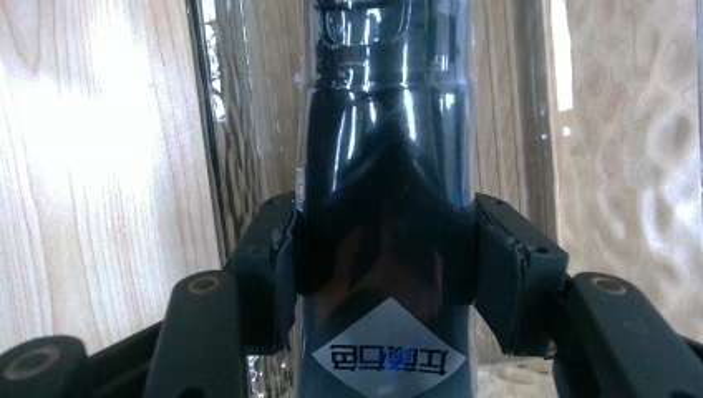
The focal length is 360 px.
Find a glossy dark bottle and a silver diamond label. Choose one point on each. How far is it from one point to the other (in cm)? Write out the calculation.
Glossy dark bottle: pixel (387, 189), depth: about 8.1 cm
Silver diamond label: pixel (387, 357), depth: about 8.5 cm
Offset in the image plane: about 3.9 cm
Depth offset = 8.5 - 8.1 = 0.4 cm
Distance = sqrt(offset in the image plane^2 + depth offset^2) = sqrt(3.9^2 + 0.4^2) = 3.9 cm
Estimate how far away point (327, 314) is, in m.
0.09
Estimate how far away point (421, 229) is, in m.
0.08
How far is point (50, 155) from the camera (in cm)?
17.0
